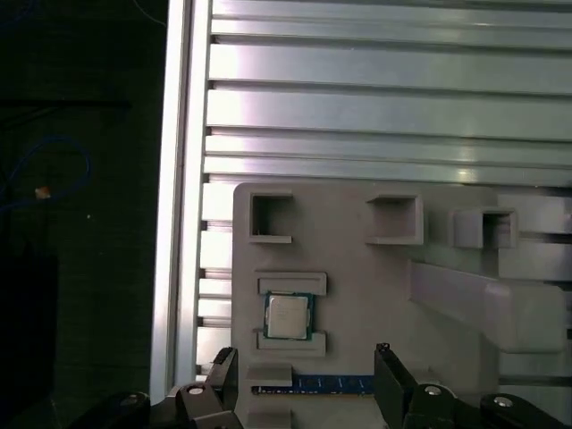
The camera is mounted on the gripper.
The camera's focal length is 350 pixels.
1. As seen in the photo, which lies farther from the camera: pixel [492, 290] or the cpu located at [288, 316]?
the cpu located at [288, 316]
2. As seen in the photo, which lies farther from the camera: pixel [474, 166] or pixel [214, 385]?
pixel [474, 166]
3. Compute the depth of pixel [198, 368] in camera coordinates.
29.2 centimetres
